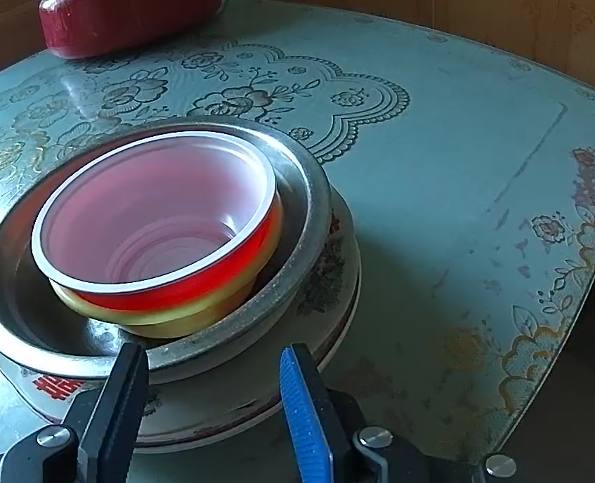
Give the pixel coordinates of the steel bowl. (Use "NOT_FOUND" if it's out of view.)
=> (11,283)
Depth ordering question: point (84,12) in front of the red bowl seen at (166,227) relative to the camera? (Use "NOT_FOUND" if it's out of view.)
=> no
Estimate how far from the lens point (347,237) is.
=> approx. 204 mm
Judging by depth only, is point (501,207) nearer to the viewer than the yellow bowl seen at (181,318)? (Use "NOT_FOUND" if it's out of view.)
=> no
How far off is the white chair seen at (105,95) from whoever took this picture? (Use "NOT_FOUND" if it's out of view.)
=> NOT_FOUND
